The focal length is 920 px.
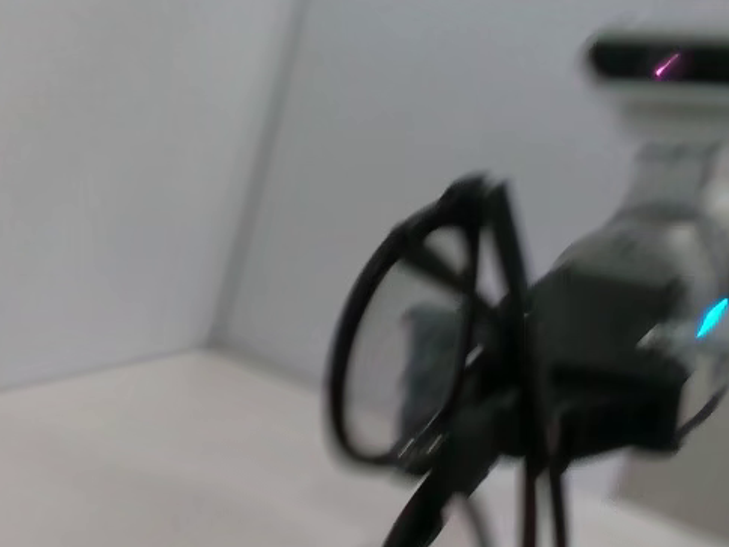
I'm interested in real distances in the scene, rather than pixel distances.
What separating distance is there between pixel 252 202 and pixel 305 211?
0.172 feet

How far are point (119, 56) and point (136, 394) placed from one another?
0.244 m

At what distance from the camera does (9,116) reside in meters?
0.538

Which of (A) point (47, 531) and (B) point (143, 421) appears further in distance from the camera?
(B) point (143, 421)

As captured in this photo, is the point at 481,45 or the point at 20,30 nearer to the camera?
the point at 20,30

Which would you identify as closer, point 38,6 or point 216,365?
point 38,6

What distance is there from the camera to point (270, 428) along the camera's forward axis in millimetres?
702

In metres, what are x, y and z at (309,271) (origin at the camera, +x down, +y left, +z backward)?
(-0.001, 0.051, -0.856)

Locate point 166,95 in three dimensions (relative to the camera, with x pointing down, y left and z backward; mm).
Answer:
(-130, 145, -686)

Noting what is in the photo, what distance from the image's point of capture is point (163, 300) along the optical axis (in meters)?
0.772

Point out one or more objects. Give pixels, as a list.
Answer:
- glasses (451,419)

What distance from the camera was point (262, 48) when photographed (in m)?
0.809

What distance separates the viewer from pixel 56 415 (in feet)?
1.981

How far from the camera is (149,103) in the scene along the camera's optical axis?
0.668 meters

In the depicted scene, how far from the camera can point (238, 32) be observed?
2.514 ft

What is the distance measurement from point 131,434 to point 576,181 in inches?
16.33

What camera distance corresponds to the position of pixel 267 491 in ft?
1.893

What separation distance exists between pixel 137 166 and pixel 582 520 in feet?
1.405
